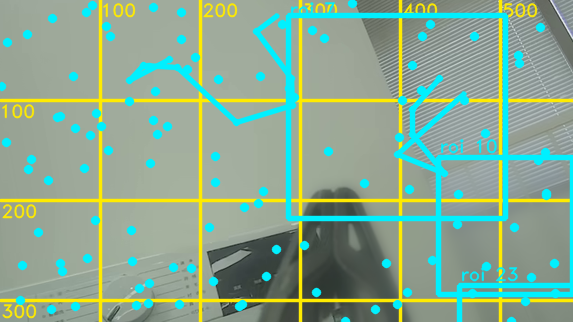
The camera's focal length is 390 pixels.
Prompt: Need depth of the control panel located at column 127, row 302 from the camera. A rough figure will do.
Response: About 45 centimeters

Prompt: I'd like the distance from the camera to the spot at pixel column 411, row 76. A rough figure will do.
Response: About 183 centimeters

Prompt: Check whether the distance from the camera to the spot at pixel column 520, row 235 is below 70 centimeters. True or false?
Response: False

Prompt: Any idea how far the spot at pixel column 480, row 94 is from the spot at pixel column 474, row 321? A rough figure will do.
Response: About 103 centimeters

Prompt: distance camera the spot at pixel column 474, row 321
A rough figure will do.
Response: About 115 centimeters

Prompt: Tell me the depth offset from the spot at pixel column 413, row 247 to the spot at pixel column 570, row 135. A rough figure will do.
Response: About 28 centimeters

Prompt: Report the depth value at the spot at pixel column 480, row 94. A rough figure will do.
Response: About 167 centimeters

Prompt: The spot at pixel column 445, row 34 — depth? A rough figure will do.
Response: About 176 centimeters

